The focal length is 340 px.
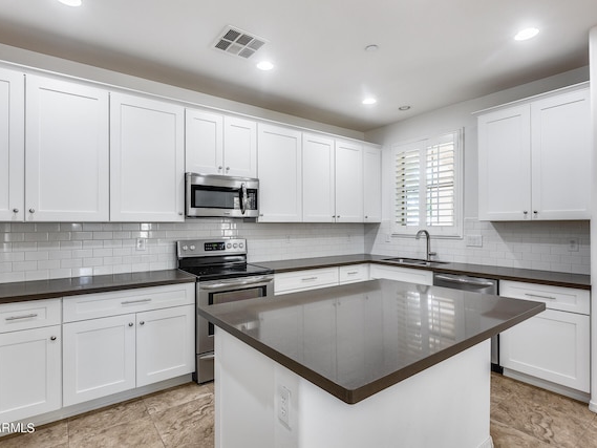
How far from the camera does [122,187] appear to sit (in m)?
2.76

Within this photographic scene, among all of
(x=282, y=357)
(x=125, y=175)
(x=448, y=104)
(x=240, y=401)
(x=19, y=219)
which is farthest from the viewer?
(x=448, y=104)

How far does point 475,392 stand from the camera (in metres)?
1.80

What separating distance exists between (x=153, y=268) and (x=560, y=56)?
3.97 meters

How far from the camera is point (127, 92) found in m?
2.78

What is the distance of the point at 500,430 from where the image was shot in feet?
7.46

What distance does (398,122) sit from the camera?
181 inches

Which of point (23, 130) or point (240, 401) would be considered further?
point (23, 130)

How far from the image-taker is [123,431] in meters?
2.25

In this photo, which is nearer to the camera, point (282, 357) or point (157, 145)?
point (282, 357)

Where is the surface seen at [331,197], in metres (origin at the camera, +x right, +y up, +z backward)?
(0.40, 0.32, -4.19)

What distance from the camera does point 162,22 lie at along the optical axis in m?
2.33

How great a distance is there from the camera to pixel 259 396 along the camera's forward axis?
1.36m

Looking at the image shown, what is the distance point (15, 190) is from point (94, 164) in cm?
53

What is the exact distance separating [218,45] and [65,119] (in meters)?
1.27

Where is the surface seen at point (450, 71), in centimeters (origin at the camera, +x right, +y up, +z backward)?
(138, 138, -310)

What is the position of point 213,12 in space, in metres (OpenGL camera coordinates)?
(-0.55, 1.38, -2.22)

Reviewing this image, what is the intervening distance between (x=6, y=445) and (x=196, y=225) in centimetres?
207

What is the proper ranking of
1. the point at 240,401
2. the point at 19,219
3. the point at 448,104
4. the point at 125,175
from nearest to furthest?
the point at 240,401 < the point at 19,219 < the point at 125,175 < the point at 448,104

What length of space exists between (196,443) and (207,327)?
916 mm

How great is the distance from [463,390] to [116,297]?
2328mm

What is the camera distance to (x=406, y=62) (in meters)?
2.92

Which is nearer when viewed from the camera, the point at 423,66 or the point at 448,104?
the point at 423,66
